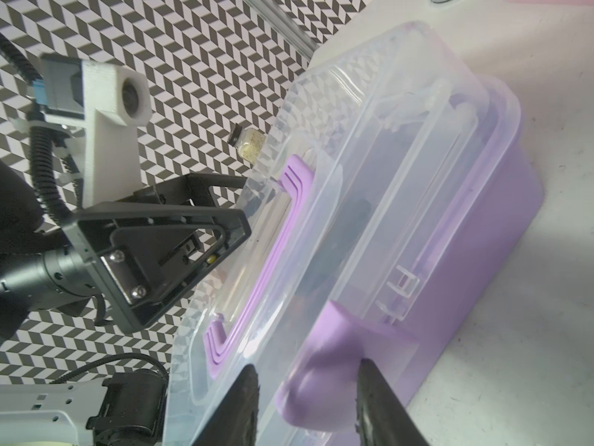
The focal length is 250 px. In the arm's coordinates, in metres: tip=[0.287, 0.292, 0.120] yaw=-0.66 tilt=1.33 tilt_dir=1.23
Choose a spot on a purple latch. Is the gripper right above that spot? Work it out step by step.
Purple latch: pixel (327, 358)
Where the gripper would land: (294, 372)
Offset right in the picture ≈ 0.015 m
Offset up in the picture ≈ 0.002 m
Picture right, in the arm's axes = (cos(yaw), sin(yaw)) = (cos(-0.66), sin(-0.66)) = (0.790, -0.613)
Picture up, in the arm's axes = (-sin(yaw), cos(yaw)) = (0.613, 0.790)
Move = offset right × picture right + offset up × picture up = 0.015 × (0.790, -0.613) + 0.002 × (0.613, 0.790) = (0.013, -0.008) m
New position = tip + move = (0.287, 0.292) + (0.013, -0.008) = (0.300, 0.284) m
Length of the move = √(0.013² + (-0.008)²) = 0.015 m
Lined up (within 0.02 m)? 0.015 < 0.02, so yes
